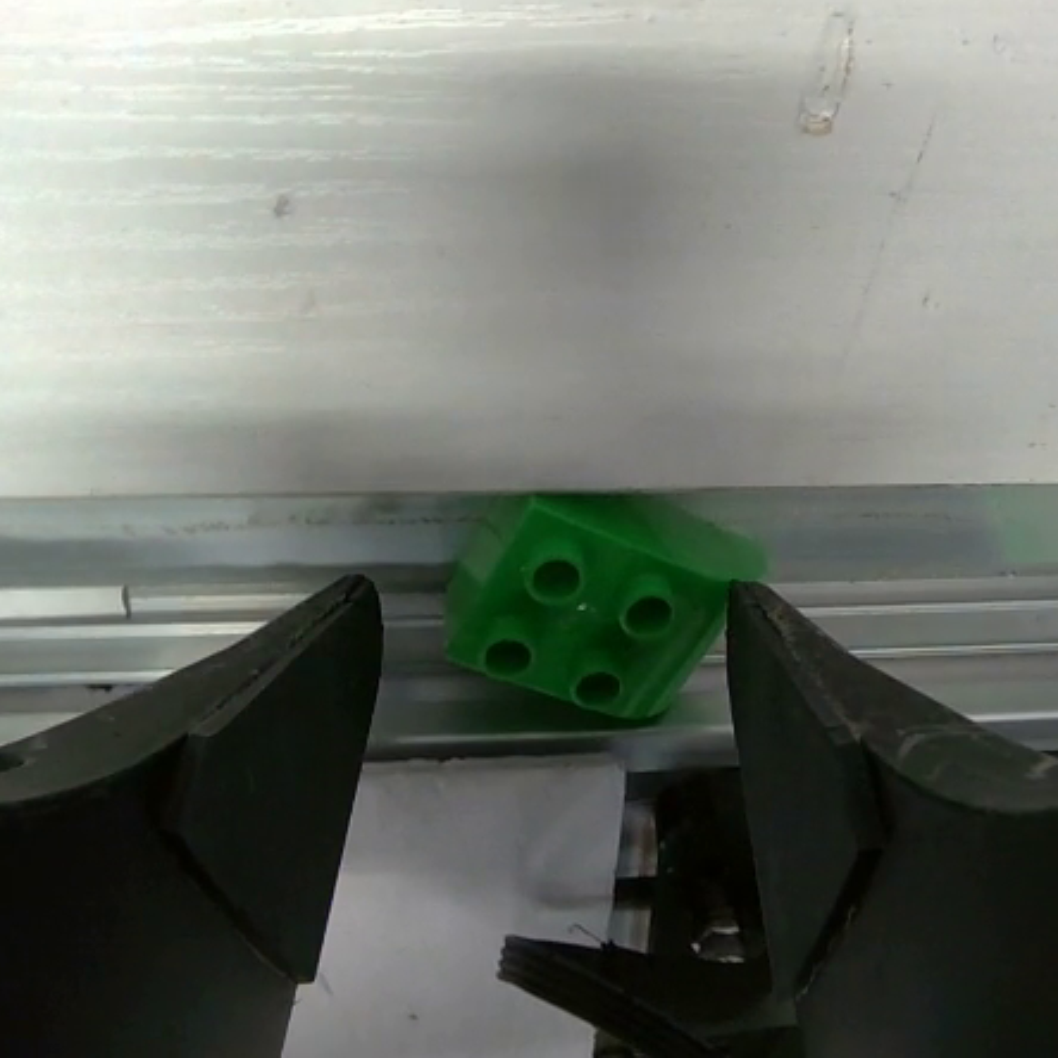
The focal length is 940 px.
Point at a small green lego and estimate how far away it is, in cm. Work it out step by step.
Location: (587, 599)
Endpoints: (465, 552), (716, 635)
Apparent span = √((716 - 465)² + (635 - 552)²) = 264 px
Actual span ≈ 4.2 cm
Distance from the camera = focal length × actual span / apparent span = 940 × 4.2 / 264 = 15.0 cm
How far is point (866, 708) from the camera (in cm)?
9.1
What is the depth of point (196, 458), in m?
0.130
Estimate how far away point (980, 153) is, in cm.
11.9
